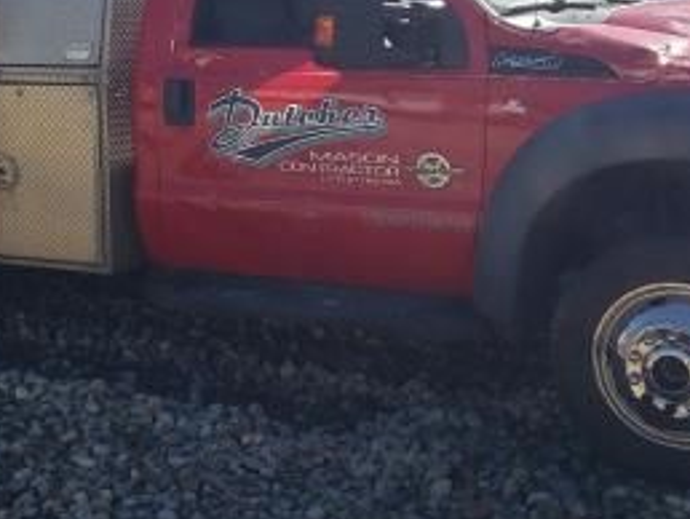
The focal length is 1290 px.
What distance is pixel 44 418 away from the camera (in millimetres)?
5060

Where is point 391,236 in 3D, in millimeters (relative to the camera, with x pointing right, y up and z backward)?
(170, 86, -4753)

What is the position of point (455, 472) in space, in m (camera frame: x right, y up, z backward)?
(0.38, -0.72, -4.51)

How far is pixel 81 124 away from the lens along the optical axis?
5.25m

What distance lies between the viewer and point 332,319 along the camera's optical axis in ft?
15.8

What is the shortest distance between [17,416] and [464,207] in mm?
1953

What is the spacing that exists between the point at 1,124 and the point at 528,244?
237 centimetres

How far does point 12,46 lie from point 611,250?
8.73 ft

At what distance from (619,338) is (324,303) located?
114cm

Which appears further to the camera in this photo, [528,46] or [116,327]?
[116,327]

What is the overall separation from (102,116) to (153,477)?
1513 millimetres

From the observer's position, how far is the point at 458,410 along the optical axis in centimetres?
501

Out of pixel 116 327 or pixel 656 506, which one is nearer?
pixel 656 506

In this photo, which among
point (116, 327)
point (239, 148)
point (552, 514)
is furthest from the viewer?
point (116, 327)

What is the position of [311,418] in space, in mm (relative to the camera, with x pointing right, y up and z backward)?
(-131, -607, -5031)

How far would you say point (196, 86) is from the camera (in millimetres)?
4998

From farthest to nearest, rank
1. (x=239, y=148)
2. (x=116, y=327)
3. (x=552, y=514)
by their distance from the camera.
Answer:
(x=116, y=327) → (x=239, y=148) → (x=552, y=514)

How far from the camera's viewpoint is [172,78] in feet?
16.5

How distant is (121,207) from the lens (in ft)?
17.3

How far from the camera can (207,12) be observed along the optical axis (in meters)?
5.04

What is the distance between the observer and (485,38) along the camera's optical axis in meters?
4.49

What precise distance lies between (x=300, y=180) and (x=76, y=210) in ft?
3.48

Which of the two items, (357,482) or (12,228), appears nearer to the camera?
(357,482)
